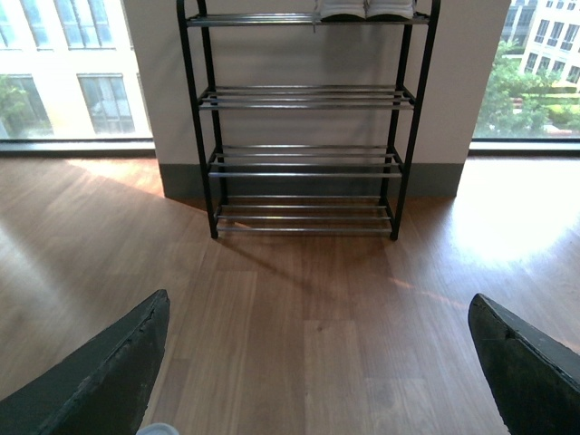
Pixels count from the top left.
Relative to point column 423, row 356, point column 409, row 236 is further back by 0.316 m.
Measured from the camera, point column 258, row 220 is 1.067 m away.
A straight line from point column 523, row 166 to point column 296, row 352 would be 1.175 m long.
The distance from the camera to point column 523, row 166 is 1.344 m.
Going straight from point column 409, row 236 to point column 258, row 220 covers 0.430 m.
